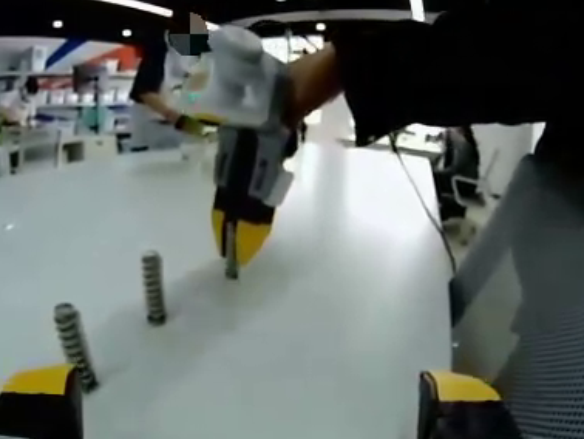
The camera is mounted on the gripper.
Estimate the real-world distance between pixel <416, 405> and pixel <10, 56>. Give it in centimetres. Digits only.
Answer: 555.0
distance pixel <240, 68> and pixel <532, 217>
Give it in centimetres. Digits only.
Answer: 27.5
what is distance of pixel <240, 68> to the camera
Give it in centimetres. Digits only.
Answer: 21.2
